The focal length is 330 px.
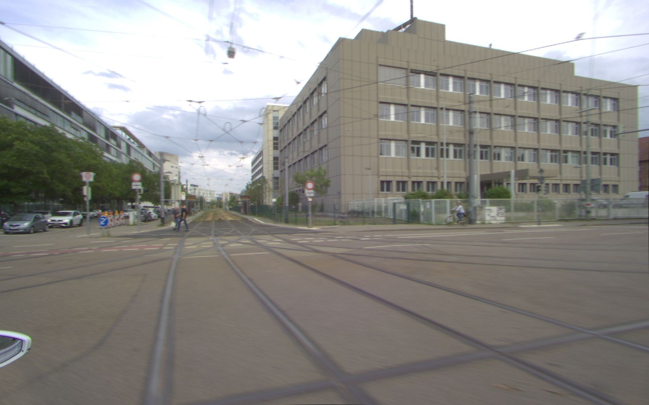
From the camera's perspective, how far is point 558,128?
5361 cm

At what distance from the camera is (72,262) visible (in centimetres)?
960

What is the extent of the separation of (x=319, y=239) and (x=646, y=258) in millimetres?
11263

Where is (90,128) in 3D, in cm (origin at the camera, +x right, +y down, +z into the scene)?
(-4762, -1566, 6734)

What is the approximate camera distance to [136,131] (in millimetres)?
19230

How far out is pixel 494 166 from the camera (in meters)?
49.2

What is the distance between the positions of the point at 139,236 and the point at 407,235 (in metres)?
14.6

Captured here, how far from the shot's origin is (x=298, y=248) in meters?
12.3

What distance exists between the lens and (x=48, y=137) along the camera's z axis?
3453 centimetres

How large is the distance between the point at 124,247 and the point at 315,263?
8546 millimetres

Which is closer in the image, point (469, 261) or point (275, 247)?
point (469, 261)

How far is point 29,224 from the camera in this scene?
2534cm

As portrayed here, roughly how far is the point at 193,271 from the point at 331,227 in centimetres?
1699

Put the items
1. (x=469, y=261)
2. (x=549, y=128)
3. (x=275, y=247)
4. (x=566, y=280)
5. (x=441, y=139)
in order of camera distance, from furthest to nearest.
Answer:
(x=549, y=128)
(x=441, y=139)
(x=275, y=247)
(x=469, y=261)
(x=566, y=280)

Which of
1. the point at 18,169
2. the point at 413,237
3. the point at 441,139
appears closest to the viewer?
the point at 413,237

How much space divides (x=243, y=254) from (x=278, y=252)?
124 cm

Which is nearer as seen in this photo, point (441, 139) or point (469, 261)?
point (469, 261)

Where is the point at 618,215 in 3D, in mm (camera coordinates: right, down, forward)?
(28171, 668, 31848)

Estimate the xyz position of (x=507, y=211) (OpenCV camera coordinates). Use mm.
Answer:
(18434, 223, 33464)

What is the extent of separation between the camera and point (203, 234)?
1935 cm

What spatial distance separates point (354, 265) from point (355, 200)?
3146 cm

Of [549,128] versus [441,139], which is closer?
[441,139]

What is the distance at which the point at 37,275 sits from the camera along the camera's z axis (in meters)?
7.56
